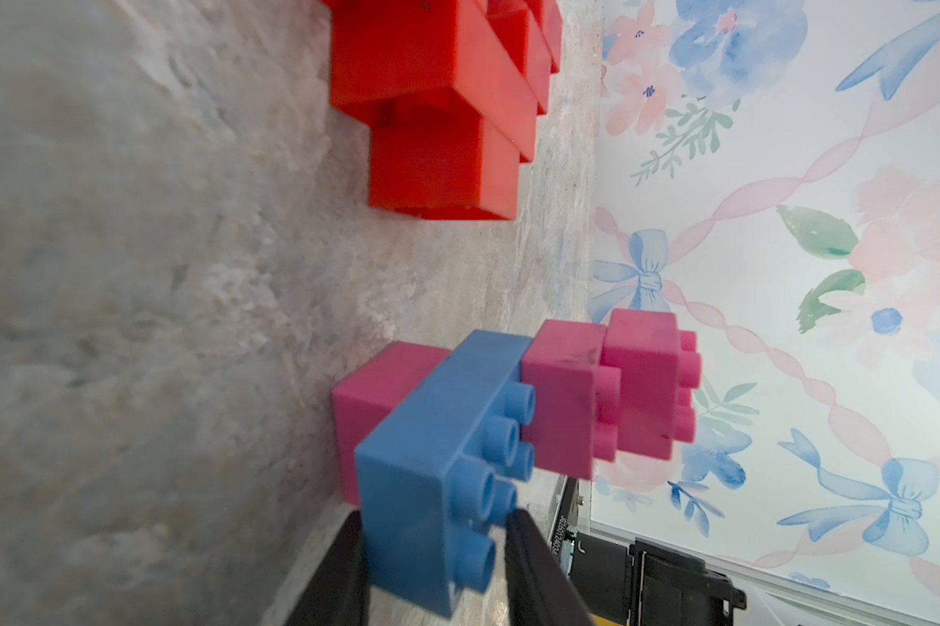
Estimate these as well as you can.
[request] Which side of the pink block located at (382, 383) would I tap, left or right as seen in the image, to move it closer to the pink lego brick located at (570, 432)?
[reply] left
[request] A guess about which side of the pink lego brick located at (570, 432) the pink block located at (382, 383) is on turned out correct. Which side was guessed, right or left?
[reply] left
